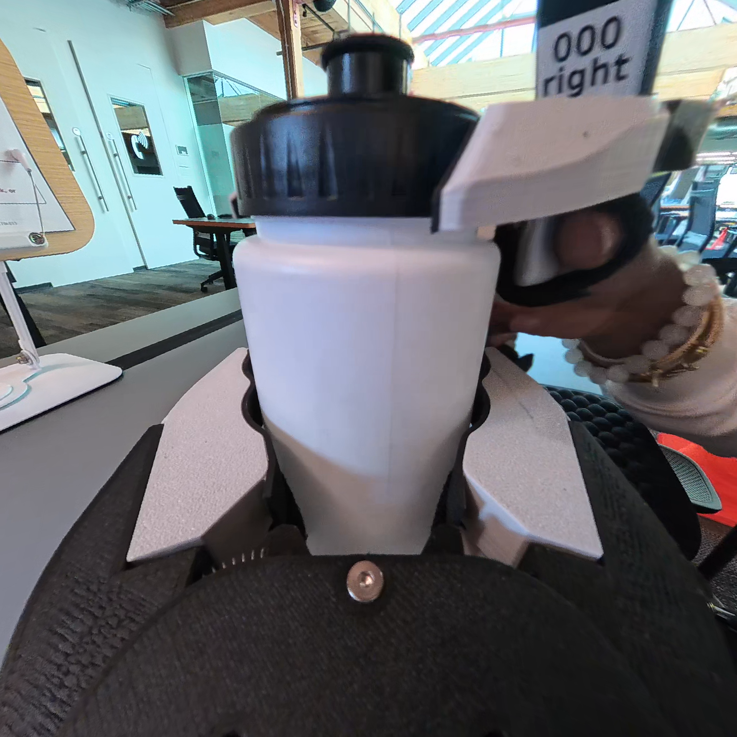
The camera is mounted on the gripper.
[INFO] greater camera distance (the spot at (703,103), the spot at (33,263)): spot at (33,263)
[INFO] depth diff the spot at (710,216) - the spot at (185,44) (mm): -1786
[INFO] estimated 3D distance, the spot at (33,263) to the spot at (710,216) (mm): 6364
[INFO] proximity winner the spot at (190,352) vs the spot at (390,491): spot at (390,491)
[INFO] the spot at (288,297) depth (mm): 63
